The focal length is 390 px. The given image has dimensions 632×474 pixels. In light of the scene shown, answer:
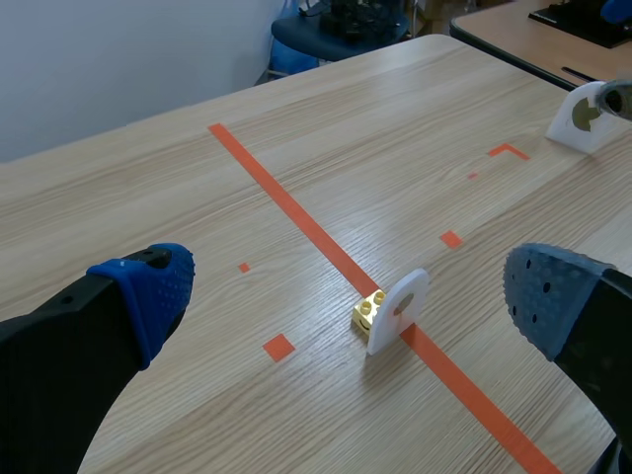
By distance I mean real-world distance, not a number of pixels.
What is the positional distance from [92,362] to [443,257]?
13.87 inches

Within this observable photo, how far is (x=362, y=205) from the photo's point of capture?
16.72 inches

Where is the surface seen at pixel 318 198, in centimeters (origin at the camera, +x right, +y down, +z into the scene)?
(-0.1, -5.0, 42.8)

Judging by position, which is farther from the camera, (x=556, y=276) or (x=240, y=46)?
(x=240, y=46)

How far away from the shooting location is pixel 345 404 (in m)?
0.291

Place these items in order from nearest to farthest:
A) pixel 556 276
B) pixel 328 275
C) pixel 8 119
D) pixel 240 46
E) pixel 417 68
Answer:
pixel 556 276 < pixel 328 275 < pixel 417 68 < pixel 8 119 < pixel 240 46

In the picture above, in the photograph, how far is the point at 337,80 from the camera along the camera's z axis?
0.594m

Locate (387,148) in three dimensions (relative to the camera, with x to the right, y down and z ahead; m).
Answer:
(0.086, -0.122, 0.492)

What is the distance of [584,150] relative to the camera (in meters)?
0.509

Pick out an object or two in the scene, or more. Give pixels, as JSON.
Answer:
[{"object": "yellow brick", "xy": [369, 310]}]

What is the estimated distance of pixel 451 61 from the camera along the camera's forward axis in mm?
657

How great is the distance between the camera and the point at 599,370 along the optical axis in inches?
3.14

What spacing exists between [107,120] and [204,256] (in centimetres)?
104.4

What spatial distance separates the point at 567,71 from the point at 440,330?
604mm

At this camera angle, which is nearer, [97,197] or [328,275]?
[328,275]

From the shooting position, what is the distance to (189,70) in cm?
137.3

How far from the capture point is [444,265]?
0.379 m

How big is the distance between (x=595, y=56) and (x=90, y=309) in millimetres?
923
